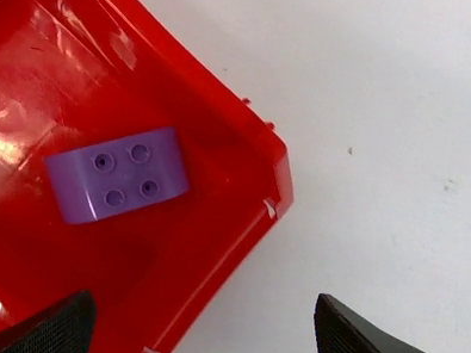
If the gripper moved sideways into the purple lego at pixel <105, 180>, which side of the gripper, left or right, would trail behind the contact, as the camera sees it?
Right.
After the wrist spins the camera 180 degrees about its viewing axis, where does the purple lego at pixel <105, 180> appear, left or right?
Right.
